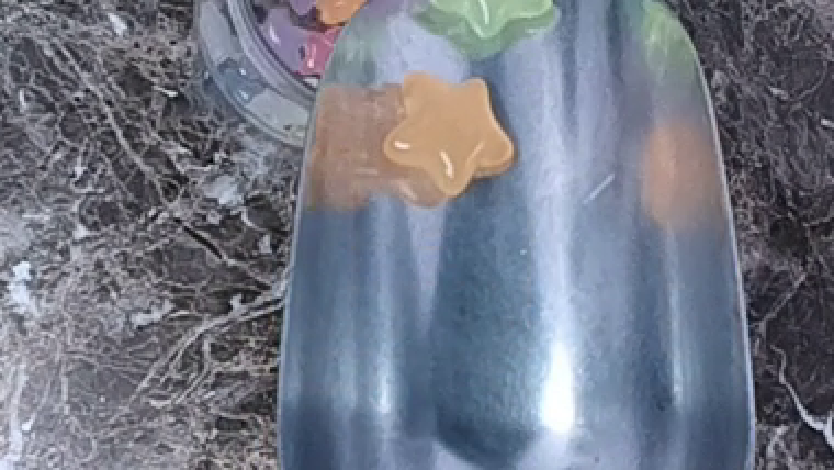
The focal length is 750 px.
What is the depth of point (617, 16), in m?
0.109
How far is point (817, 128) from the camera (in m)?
0.348
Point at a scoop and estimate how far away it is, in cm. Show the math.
Position in the image: (519, 413)
Opposite edges: (279, 431), (748, 376)
Size in the image = sqrt((748 - 279)**2 + (431 - 376)**2) = 472 px
Physical size ~ 6.5 cm
Distance from the camera = focal length * physical size / size in the image = 750 * 6.5 / 472 = 10.3 cm
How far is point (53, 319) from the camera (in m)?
0.225
